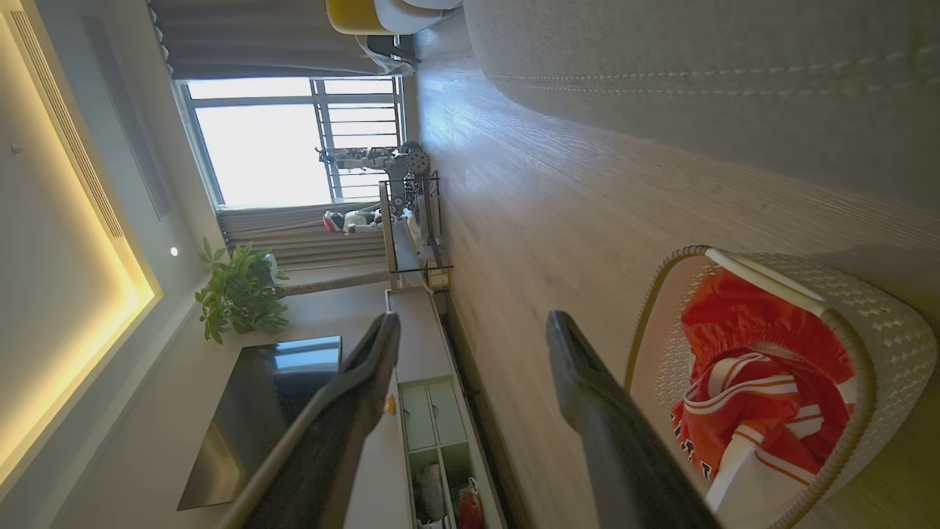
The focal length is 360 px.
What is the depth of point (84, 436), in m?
2.226
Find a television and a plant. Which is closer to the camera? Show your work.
Television: at (282, 372), depth ≈ 264.6 cm
Plant: at (239, 296), depth ≈ 315.4 cm
Compare the depths: 264.6 < 315.4
Closer: television
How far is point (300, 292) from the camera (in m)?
3.102
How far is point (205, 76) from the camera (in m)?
3.237
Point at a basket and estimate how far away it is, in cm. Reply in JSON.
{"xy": [824, 285], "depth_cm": 32.6}
